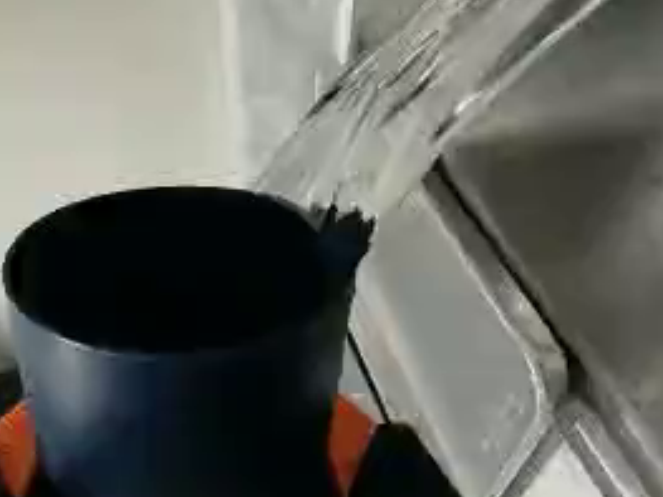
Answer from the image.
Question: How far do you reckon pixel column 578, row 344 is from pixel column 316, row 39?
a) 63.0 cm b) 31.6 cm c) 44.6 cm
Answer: b

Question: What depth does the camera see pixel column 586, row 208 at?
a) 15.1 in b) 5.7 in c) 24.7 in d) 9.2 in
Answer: a

